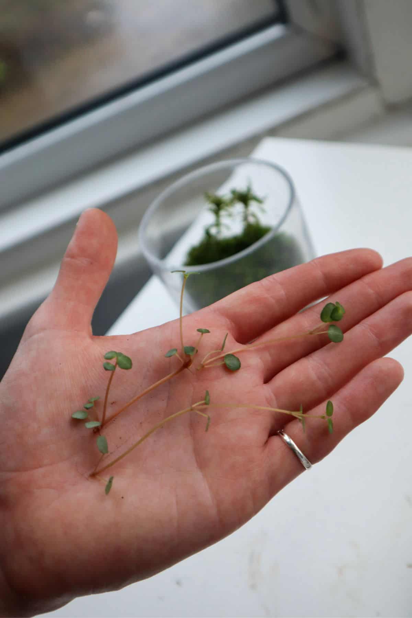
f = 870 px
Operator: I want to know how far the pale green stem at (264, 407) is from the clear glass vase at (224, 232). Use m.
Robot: The straight-line distance between the pale green stem at (264, 407) and the clear glass vase at (224, 232) is 0.17 m.
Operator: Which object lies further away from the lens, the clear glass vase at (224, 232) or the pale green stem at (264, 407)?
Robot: Of the two, the clear glass vase at (224, 232) and the pale green stem at (264, 407), the farther is the clear glass vase.
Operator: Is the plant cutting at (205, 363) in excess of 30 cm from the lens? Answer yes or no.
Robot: Yes.
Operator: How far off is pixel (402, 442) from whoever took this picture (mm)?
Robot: The z-distance from the camera to pixel (402, 442) is 411 mm.
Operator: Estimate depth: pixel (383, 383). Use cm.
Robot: The estimated depth of pixel (383, 383) from the camera is 38 cm.
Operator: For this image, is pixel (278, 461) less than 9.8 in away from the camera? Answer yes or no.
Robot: No.
